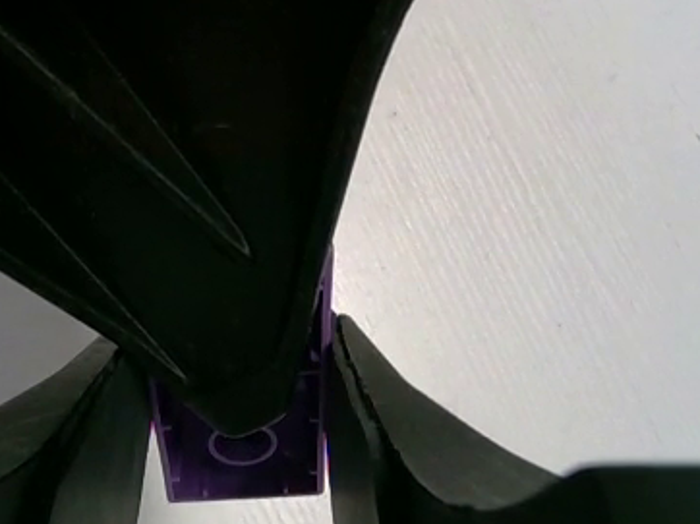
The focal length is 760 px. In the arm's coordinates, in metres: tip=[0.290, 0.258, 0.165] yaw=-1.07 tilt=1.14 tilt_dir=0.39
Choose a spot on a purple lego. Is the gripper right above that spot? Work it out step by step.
Purple lego: at (279, 459)
Spot straight below the gripper: (241, 331)
Error right in the image ≈ 0.009 m
Error up in the image ≈ -0.025 m
Image right, in the arm's axes = (cos(yaw), sin(yaw)) = (cos(-1.07), sin(-1.07)) = (0.480, -0.877)
Image up, in the arm's axes = (-sin(yaw), cos(yaw)) = (0.877, 0.480)
Move = error right × image right + error up × image up = 0.009 × (0.480, -0.877) + (-0.025) × (0.877, 0.480) = (-0.018, -0.020) m
Goal = tip + move = (0.290, 0.258) + (-0.018, -0.020) = (0.272, 0.238) m
Distance to move = √((-0.018)² + (-0.020)²) = 0.027 m
Lined up (within 0.02 m)? 0.027 ≥ 0.02, so no
